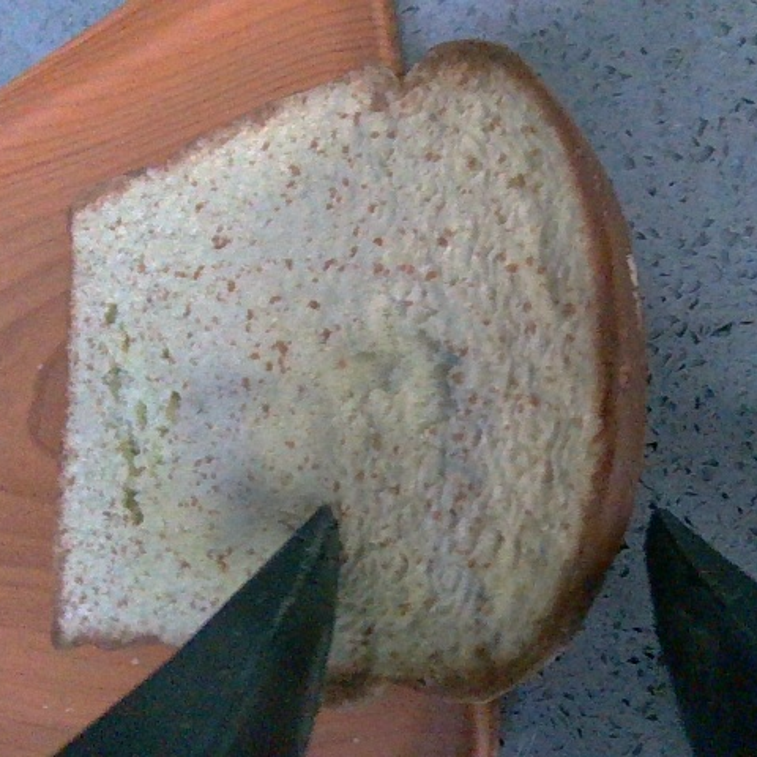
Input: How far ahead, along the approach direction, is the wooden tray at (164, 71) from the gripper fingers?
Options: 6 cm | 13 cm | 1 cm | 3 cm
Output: 13 cm
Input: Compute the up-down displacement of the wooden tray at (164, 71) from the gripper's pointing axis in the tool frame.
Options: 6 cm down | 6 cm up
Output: 6 cm up
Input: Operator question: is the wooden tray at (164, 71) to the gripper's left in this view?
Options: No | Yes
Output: Yes
